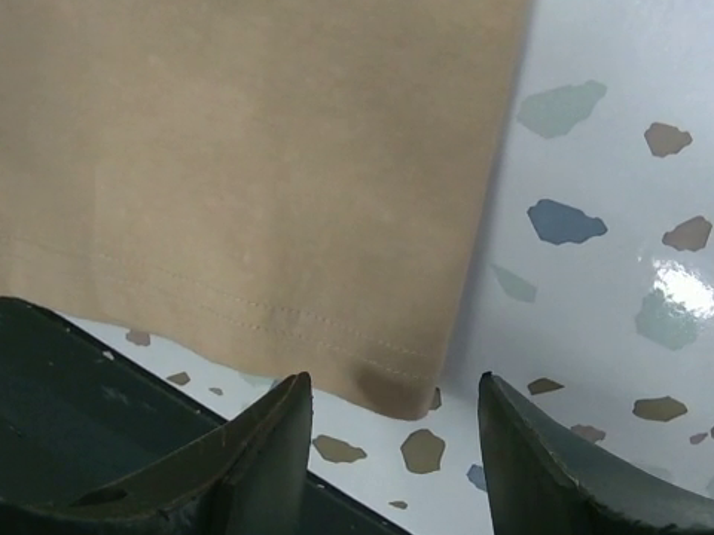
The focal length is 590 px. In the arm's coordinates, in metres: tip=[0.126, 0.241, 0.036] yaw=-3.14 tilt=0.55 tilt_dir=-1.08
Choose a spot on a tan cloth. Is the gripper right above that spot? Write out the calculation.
Tan cloth: pixel (223, 152)
Going straight down, the gripper lands at: (409, 359)
Gap right in the image ≈ -0.059 m
Gap up in the image ≈ 0.052 m
Image right, in the arm's axes = (cos(yaw), sin(yaw)) = (cos(-3.14), sin(-3.14)) = (-1.000, -0.002)
Image up, in the arm's axes = (-sin(yaw), cos(yaw)) = (0.002, -1.000)
Move = gap right · image right + gap up · image up = -0.059 · (-1.000, -0.002) + 0.052 · (0.002, -1.000) = (0.059, -0.052) m
Target = tip + move = (0.126, 0.241) + (0.059, -0.052) = (0.185, 0.189) m
Distance to move = √(0.059² + (-0.052)²) = 0.079 m
Lined up (within 0.02 m)? 0.079 ≥ 0.02, so no
